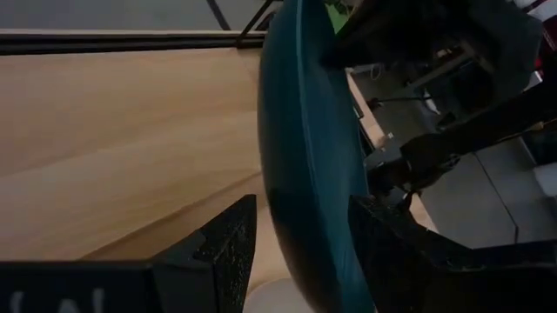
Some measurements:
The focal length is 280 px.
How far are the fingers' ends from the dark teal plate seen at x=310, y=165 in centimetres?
Approximately 1.7 cm.
